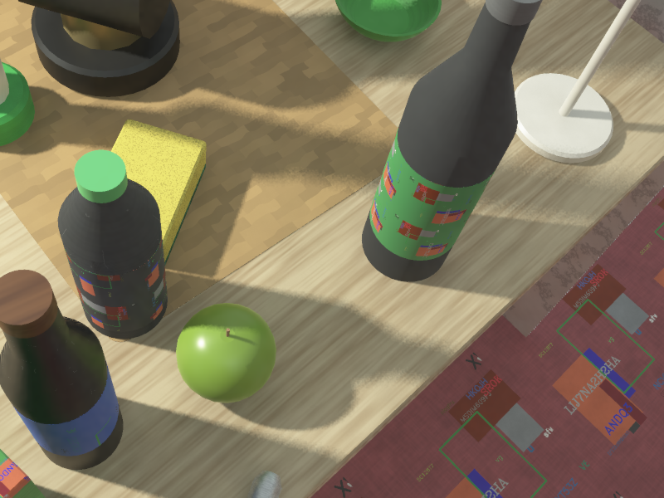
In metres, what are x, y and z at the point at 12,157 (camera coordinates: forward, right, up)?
(0.703, -0.273, 0.079)

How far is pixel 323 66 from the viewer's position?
79.8 cm

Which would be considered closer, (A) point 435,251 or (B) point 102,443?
(B) point 102,443

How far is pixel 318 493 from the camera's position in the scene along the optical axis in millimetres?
1312

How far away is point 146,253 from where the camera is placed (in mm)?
541

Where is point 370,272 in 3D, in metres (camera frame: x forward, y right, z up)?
(0.698, 0.033, -0.020)

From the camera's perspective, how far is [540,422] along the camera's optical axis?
4.660 feet

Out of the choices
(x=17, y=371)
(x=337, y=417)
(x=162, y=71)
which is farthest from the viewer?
(x=162, y=71)

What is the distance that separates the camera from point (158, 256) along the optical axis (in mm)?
568

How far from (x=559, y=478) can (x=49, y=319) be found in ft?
3.787

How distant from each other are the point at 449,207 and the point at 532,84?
0.276 m

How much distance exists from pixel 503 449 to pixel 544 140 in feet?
2.497

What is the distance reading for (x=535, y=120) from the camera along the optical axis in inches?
30.91

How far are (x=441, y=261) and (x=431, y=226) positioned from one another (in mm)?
76

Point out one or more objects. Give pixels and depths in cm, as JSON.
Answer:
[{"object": "bottle", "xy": [447, 147], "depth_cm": 53.4}]

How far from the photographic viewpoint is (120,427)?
1.947 feet

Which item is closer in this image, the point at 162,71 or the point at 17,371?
the point at 17,371

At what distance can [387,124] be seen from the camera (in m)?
0.775
